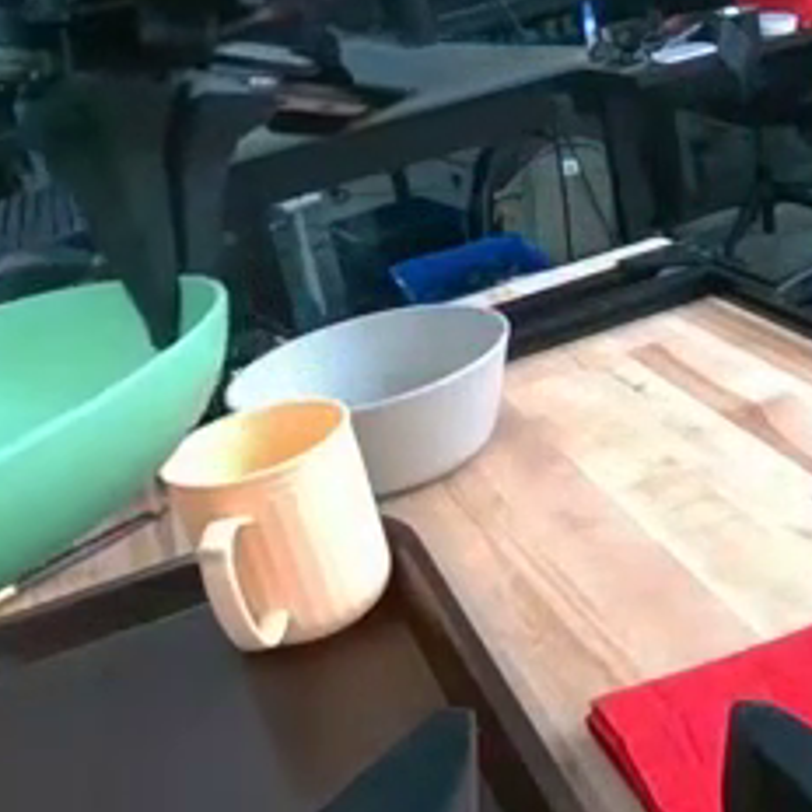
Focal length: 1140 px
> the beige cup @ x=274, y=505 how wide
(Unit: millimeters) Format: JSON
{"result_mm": 81}
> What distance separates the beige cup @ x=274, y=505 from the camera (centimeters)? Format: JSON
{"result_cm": 47.0}
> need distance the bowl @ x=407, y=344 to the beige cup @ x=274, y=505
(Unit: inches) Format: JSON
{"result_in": 10.9}
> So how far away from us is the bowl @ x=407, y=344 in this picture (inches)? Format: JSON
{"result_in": 28.4}
